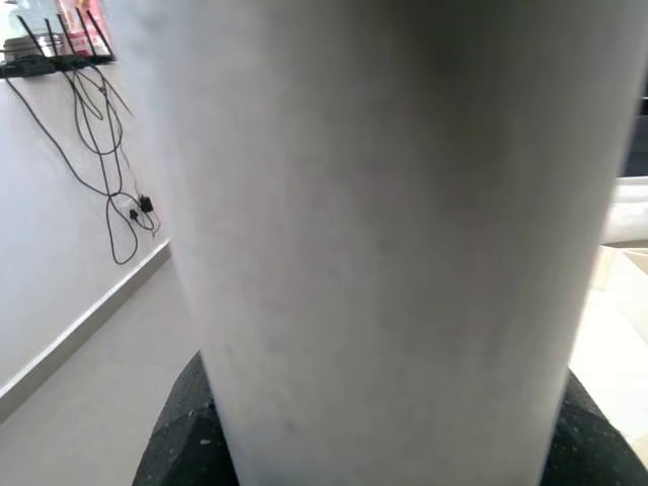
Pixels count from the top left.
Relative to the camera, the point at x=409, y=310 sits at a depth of 5.8 cm.
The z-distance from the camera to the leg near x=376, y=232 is 5.7 cm.
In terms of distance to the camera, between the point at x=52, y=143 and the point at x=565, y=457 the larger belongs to the point at x=52, y=143.
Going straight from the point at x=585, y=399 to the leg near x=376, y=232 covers 4.7 cm.
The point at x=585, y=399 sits 6.8 cm from the camera.
